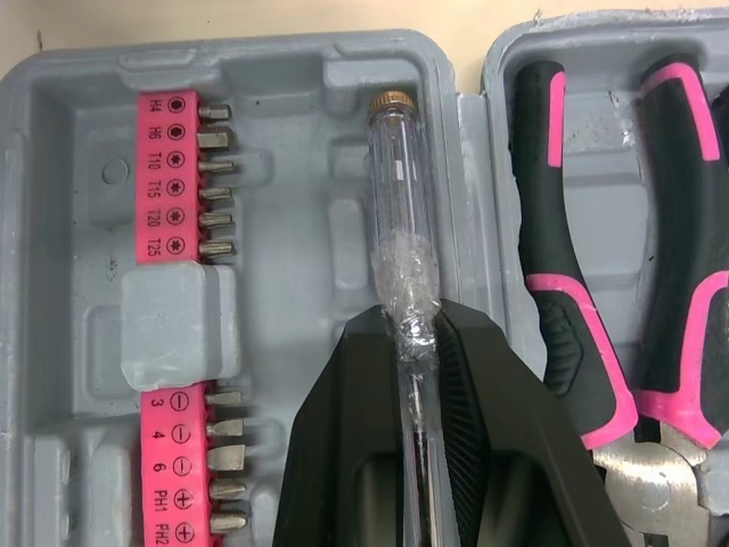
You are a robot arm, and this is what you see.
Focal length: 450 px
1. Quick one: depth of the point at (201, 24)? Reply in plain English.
Its depth is about 14.3 centimetres.
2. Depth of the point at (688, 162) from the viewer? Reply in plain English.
Looks like 11.7 centimetres.
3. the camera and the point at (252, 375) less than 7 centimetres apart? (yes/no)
no
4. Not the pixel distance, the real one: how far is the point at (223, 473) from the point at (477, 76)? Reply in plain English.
About 13.8 centimetres.
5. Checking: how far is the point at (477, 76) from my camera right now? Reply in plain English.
Maybe 14.1 centimetres.
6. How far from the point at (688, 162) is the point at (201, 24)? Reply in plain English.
Somewhere around 15.1 centimetres.
